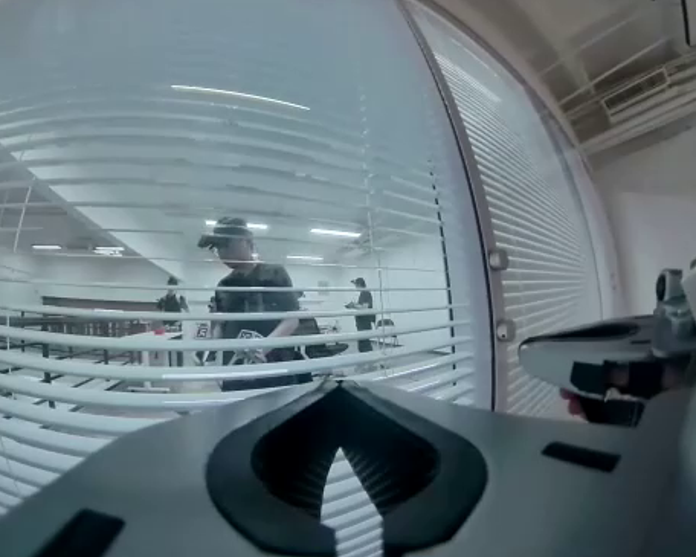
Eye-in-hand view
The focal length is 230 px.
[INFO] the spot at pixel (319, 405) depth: 8.8 centimetres.
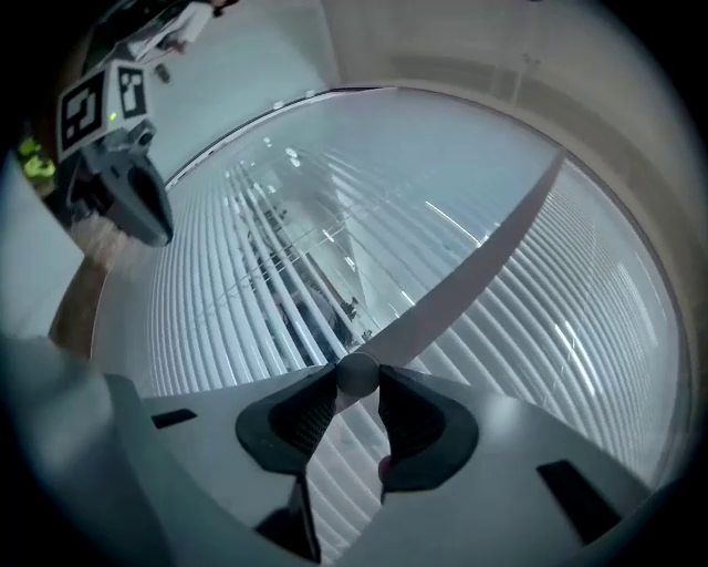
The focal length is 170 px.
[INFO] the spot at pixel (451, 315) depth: 12.1 centimetres.
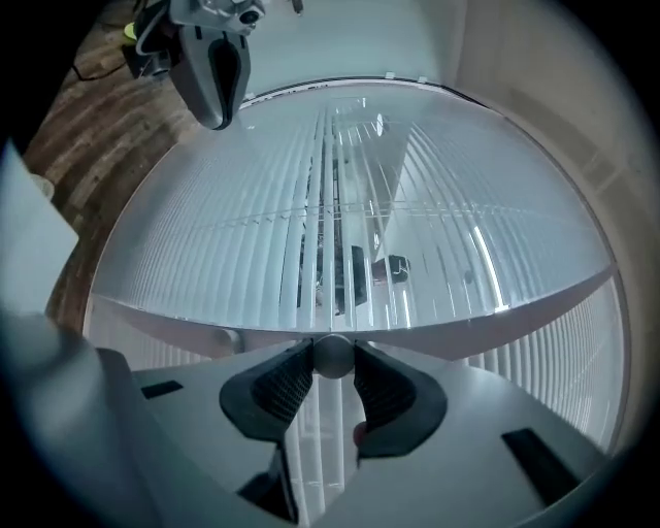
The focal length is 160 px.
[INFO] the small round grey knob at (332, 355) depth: 10.7 centimetres.
